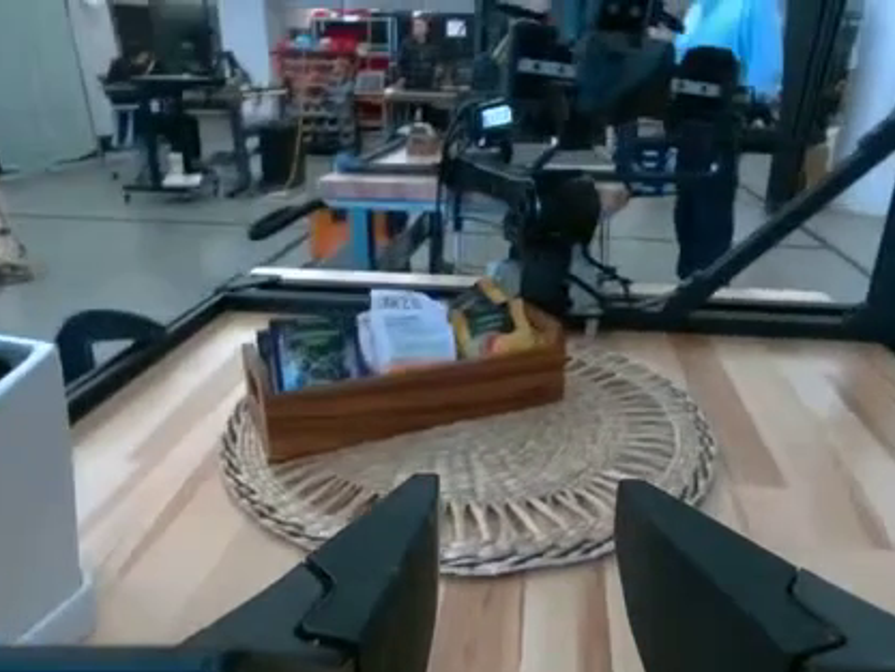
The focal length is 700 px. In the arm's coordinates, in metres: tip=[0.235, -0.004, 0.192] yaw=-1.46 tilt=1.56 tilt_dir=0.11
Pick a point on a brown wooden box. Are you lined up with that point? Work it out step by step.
Brown wooden box: pixel (329, 417)
Where the gripper would land if it went straight down: below the image
Offset right in the image ≈ -0.117 m
Offset up in the image ≈ 0.370 m
Image right, in the arm's axes = (cos(yaw), sin(yaw)) = (cos(-1.46), sin(-1.46)) = (0.111, -0.994)
Image up, in the arm's axes = (-sin(yaw), cos(yaw)) = (0.994, 0.111)
Move = offset right × image right + offset up × image up = -0.117 × (0.111, -0.994) + 0.370 × (0.994, 0.111) = (0.355, 0.157) m
Target = tip + move = (0.235, -0.004) + (0.355, 0.157) = (0.590, 0.153) m
Length of the move = √(0.355² + 0.157²) = 0.388 m
Lined up (within 0.02 m)? 0.388 ≥ 0.02, so no
